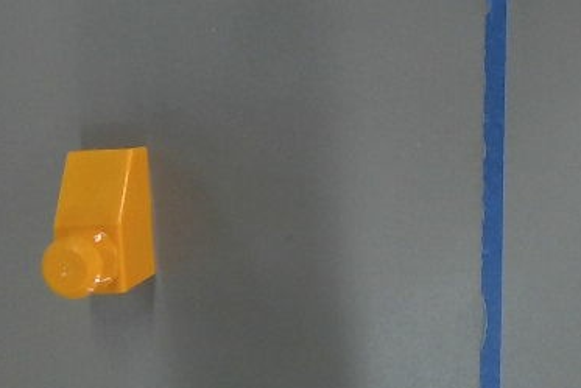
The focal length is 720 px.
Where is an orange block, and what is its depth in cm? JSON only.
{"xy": [98, 254], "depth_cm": 30.2}
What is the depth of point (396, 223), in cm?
34.3
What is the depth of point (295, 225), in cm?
34.6
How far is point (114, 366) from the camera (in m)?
0.357
